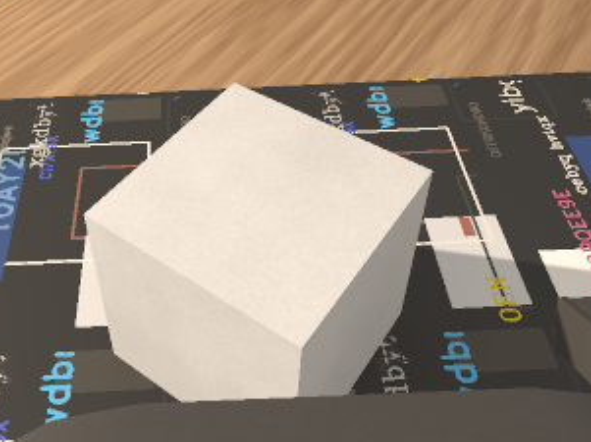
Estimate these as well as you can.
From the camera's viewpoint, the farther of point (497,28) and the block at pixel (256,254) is point (497,28).
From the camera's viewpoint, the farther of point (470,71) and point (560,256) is point (470,71).
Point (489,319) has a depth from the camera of 18 centimeters.
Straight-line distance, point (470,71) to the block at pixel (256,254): 15 centimeters.
